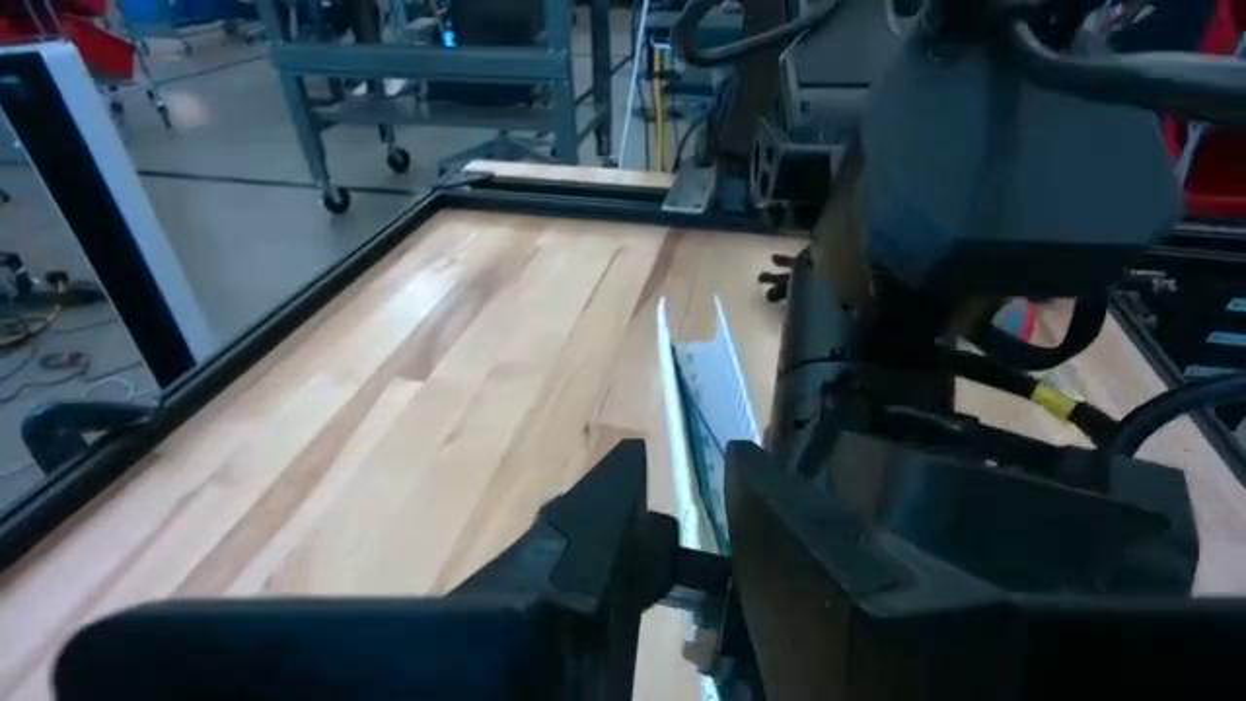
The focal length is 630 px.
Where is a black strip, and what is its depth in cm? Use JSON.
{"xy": [32, 104], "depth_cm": 124.1}
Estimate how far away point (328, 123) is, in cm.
271.8
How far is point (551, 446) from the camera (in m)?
0.44
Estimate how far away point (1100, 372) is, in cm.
51.3
